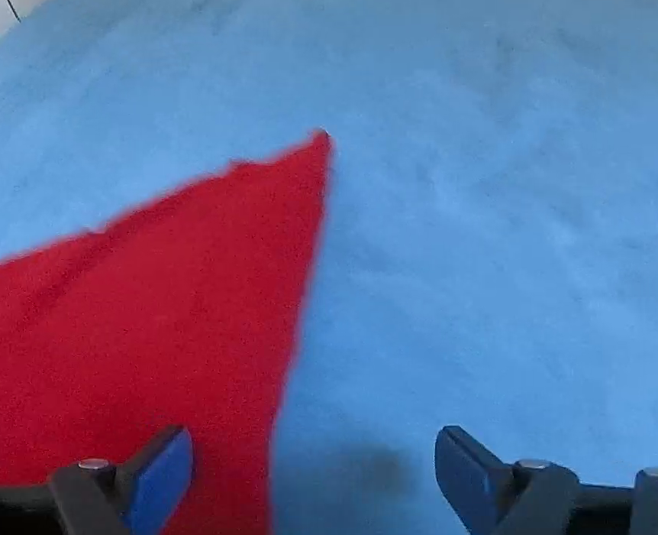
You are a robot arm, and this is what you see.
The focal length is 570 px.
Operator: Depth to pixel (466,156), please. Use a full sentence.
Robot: The camera sees pixel (466,156) at a depth of 284 millimetres.
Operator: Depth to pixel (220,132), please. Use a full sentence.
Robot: The camera sees pixel (220,132) at a depth of 378 millimetres.
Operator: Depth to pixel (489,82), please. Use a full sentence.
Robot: The camera sees pixel (489,82) at a depth of 337 millimetres.
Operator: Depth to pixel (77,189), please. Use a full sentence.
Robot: The camera sees pixel (77,189) at a depth of 380 millimetres.
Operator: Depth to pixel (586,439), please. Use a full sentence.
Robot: The camera sees pixel (586,439) at a depth of 159 millimetres.
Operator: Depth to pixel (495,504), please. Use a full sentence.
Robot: The camera sees pixel (495,504) at a depth of 93 millimetres.
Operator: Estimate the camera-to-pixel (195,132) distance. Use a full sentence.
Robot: Measured from the camera, pixel (195,132) is 392 millimetres away.
